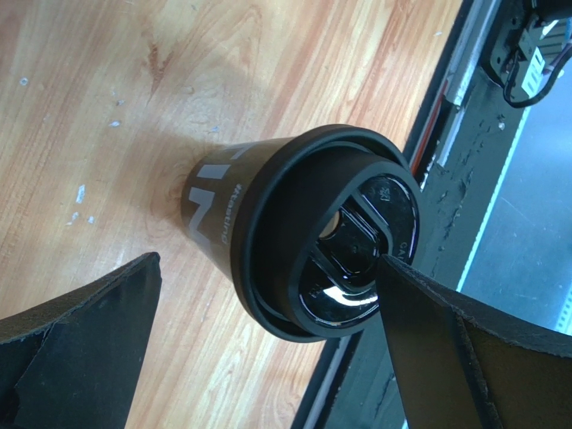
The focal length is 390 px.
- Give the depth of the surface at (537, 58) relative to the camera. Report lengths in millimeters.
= 411
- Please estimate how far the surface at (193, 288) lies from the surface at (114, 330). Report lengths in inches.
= 5.1
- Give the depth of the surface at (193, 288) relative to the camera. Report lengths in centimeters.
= 23.1
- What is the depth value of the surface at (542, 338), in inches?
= 2.9
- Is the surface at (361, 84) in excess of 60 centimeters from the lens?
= No
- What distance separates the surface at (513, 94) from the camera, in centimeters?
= 39.4
